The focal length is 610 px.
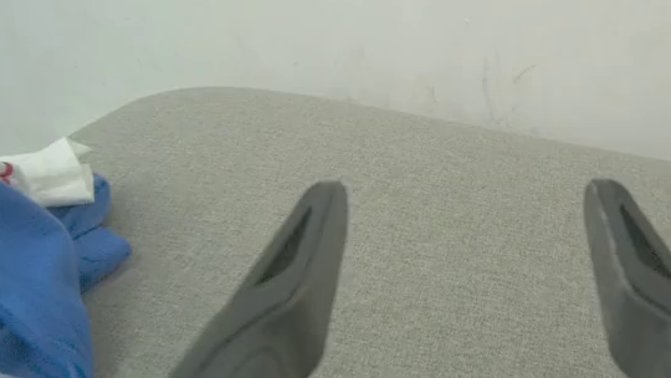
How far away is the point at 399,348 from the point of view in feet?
0.937

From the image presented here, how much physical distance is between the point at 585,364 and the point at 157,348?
0.620 feet

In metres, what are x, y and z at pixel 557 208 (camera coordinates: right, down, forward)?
(0.135, 0.014, 0.367)

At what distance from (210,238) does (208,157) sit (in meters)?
0.096

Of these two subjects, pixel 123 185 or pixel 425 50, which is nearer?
pixel 123 185

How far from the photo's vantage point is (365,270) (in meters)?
0.330

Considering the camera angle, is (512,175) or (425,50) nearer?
(512,175)

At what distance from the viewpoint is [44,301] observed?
28.2cm

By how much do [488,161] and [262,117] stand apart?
18.3 cm

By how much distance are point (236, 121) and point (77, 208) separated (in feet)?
0.531

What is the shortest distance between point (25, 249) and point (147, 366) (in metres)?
0.070

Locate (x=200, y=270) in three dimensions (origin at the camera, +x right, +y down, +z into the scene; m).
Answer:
(-0.066, 0.040, 0.345)

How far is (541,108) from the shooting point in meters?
0.592

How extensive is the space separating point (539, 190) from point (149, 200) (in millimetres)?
239

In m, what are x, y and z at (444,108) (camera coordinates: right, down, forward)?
(0.112, -0.083, 0.639)

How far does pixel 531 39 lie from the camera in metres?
0.555

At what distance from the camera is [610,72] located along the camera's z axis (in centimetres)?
54.0

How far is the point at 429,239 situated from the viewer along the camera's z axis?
0.347m

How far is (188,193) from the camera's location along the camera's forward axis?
41.0 centimetres

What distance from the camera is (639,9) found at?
1.624 feet

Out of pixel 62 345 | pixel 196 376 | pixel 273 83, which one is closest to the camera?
pixel 196 376

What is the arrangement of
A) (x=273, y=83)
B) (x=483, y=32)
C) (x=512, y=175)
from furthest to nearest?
1. (x=273, y=83)
2. (x=483, y=32)
3. (x=512, y=175)

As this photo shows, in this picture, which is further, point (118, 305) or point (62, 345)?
point (118, 305)
